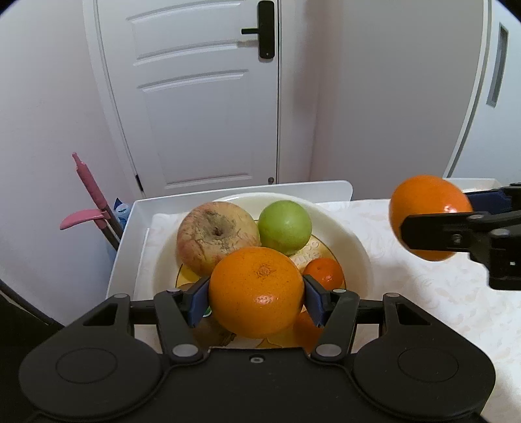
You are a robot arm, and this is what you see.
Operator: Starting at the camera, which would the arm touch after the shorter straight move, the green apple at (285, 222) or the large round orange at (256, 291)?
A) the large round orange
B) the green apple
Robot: A) the large round orange
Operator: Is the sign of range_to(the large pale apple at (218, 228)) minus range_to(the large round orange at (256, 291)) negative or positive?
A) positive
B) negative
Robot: A) positive
